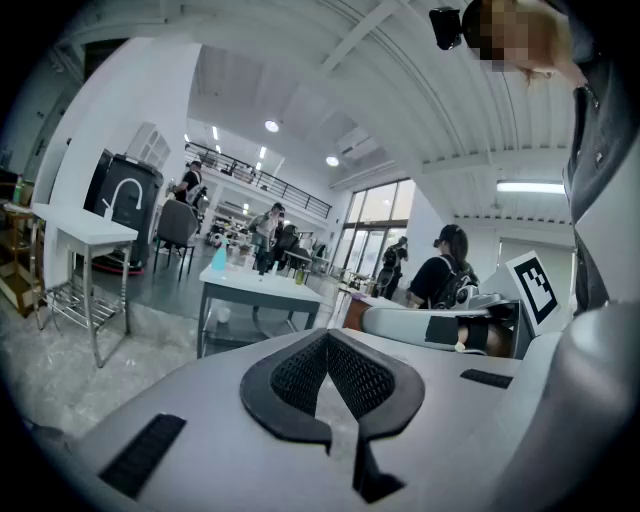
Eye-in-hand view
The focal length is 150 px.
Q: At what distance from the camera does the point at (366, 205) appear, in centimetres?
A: It's roughly 599 cm from the lens.
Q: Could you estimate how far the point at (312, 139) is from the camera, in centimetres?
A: Estimated at 515 cm.
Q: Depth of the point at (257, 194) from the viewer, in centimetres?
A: Roughly 556 cm from the viewpoint.
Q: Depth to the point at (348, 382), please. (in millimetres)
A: 80 mm or so.
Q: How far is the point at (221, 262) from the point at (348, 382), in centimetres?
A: Somewhere around 94 cm.
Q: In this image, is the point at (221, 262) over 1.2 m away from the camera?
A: No.
